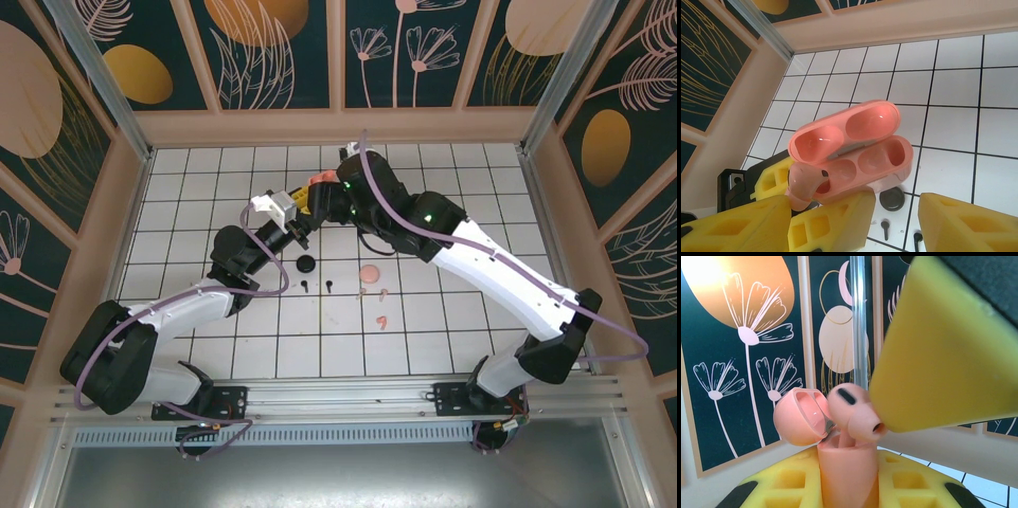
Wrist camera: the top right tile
the black buds located at (885, 226) depth value - 0.392 m
front-most of the small dark round disk located at (893, 199), the surface at (804, 159) - The surface at (804, 159)
depth reading for the surface at (880, 77) - 0.560 m
